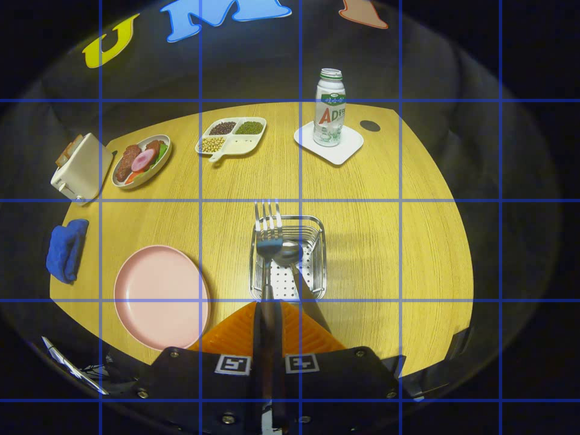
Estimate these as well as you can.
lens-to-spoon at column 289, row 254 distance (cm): 26.0
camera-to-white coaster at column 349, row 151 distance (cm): 38.5
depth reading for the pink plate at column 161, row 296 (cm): 24.6
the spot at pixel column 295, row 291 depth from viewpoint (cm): 25.6
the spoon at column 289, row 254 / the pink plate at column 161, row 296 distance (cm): 22.5
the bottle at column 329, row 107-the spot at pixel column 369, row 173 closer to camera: bottle at column 329, row 107
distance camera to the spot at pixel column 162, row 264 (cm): 27.1
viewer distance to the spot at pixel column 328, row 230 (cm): 30.4
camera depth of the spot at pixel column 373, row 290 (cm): 25.1
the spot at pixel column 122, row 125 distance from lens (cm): 50.3
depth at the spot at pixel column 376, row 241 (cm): 28.9
